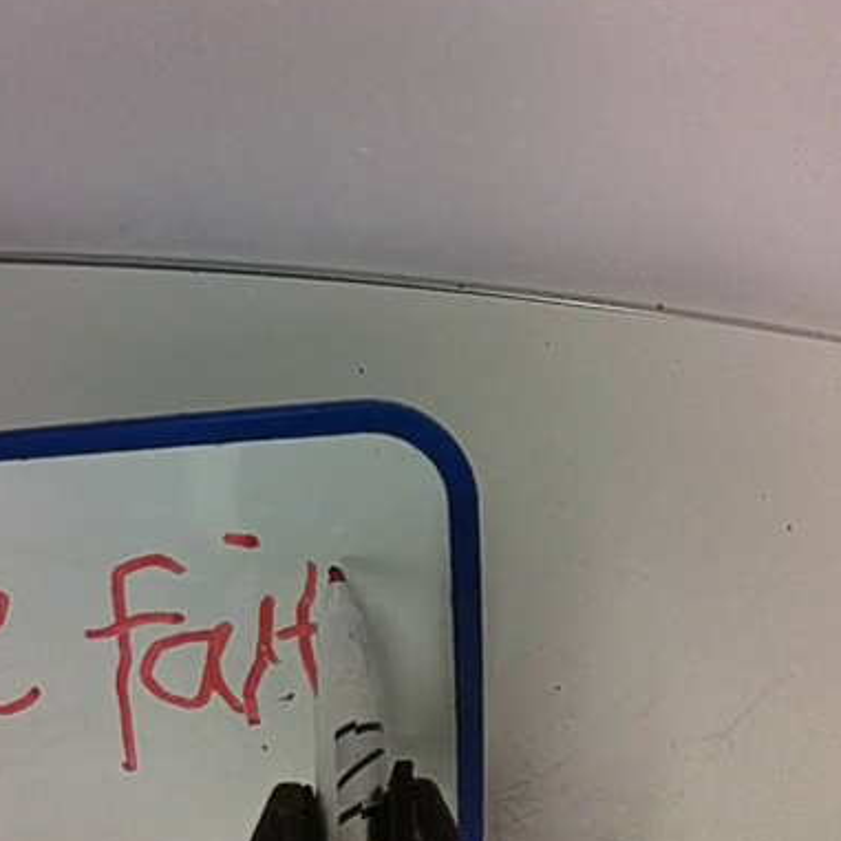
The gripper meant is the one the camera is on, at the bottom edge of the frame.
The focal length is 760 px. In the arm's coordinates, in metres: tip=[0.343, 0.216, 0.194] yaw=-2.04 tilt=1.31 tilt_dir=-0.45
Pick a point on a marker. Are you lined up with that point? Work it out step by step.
Marker: at (354, 767)
Spot straight below the gripper: (366, 816)
Offset right in the image ≈ 0.000 m
Offset up in the image ≈ 0.003 m
Image right, in the arm's axes = (cos(yaw), sin(yaw)) = (cos(-2.04), sin(-2.04)) = (-0.452, -0.892)
Image up, in the arm's axes = (-sin(yaw), cos(yaw)) = (0.892, -0.452)
Move = offset right × image right + offset up × image up = 0.000 × (-0.452, -0.892) + 0.003 × (0.892, -0.452) = (0.003, -0.001) m
Goal = tip + move = (0.343, 0.216) + (0.003, -0.001) = (0.346, 0.215) m
Distance to move = √(0.003² + (-0.001)²) = 0.003 m
Lined up (within 0.02 m)? 0.003 < 0.02, so yes
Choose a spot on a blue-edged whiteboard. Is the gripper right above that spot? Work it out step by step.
Blue-edged whiteboard: at (16, 751)
Spot straight below the gripper: (366, 816)
Offset right in the image ≈ -0.089 m
Offset up in the image ≈ 0.036 m
Image right, in the arm's axes = (cos(yaw), sin(yaw)) = (cos(-2.04), sin(-2.04)) = (-0.452, -0.892)
Image up, in the arm's axes = (-sin(yaw), cos(yaw)) = (0.892, -0.452)
Move = offset right × image right + offset up × image up = -0.089 × (-0.452, -0.892) + 0.036 × (0.892, -0.452) = (0.072, 0.063) m
Goal = tip + move = (0.343, 0.216) + (0.072, 0.063) = (0.415, 0.279) m
Distance to move = √(0.072² + 0.063²) = 0.096 m
Lined up (within 0.02 m)? 0.096 ≥ 0.02, so no
